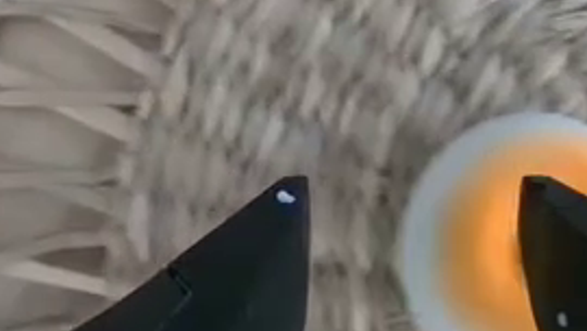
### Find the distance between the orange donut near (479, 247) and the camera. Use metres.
0.117 metres.

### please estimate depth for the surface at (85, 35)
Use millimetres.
143 millimetres.

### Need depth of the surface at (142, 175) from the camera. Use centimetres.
14.0 centimetres.

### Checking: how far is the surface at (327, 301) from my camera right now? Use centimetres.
13.6 centimetres.

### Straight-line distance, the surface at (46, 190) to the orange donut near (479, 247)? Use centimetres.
8.1 centimetres.

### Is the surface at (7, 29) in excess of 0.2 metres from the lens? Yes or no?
No.

